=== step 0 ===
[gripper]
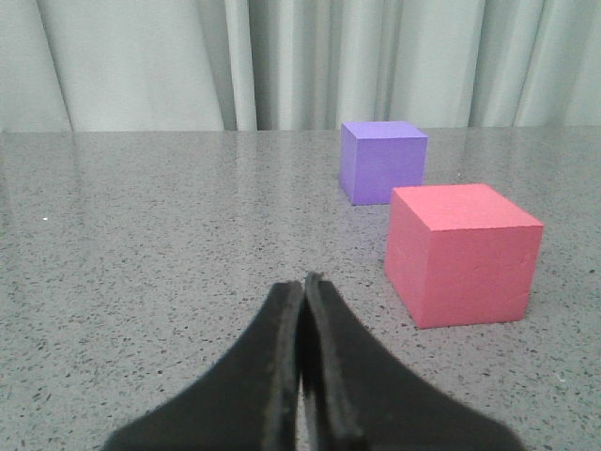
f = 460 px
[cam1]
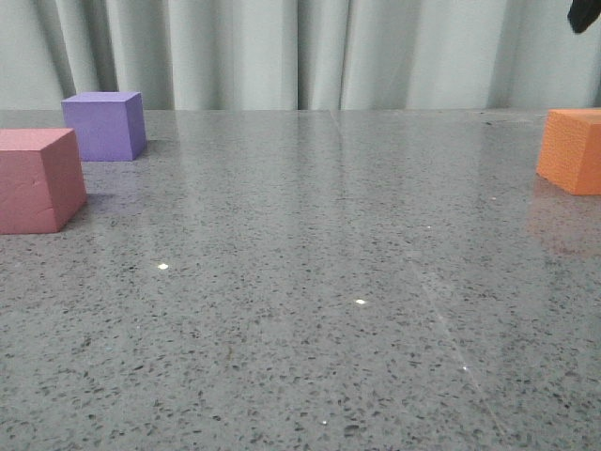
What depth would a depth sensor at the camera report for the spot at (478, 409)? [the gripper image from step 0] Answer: The depth is 19.1 centimeters.
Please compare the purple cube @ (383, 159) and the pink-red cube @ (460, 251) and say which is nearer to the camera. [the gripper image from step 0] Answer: Should be the pink-red cube.
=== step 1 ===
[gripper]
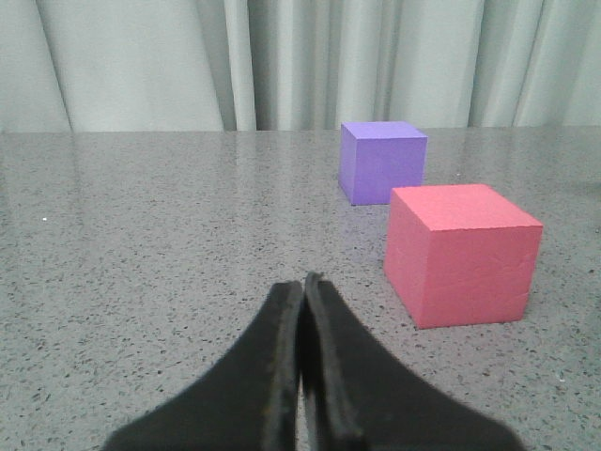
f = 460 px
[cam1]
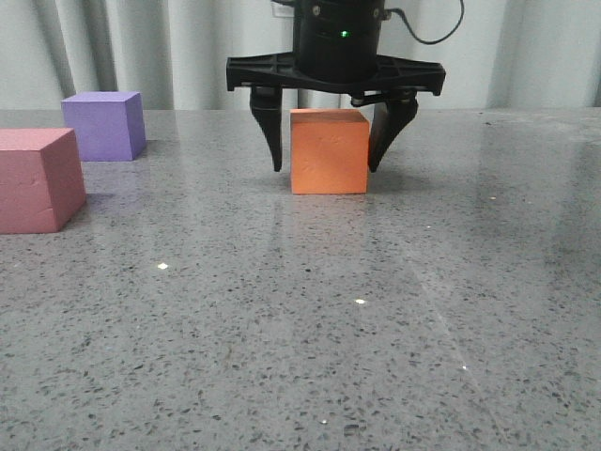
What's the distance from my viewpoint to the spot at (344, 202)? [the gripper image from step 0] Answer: I'd say 40.4 centimeters.
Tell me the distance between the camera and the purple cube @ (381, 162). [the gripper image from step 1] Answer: Roughly 38.6 centimeters from the viewpoint.
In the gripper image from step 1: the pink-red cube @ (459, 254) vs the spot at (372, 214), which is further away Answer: The farther one is the spot at (372, 214).
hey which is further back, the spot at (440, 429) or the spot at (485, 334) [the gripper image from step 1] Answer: Farther: the spot at (485, 334)
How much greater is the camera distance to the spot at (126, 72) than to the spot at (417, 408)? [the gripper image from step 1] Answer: Estimated 52.9 centimeters.
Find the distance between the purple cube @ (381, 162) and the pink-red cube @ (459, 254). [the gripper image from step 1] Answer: roughly 16.6 centimeters
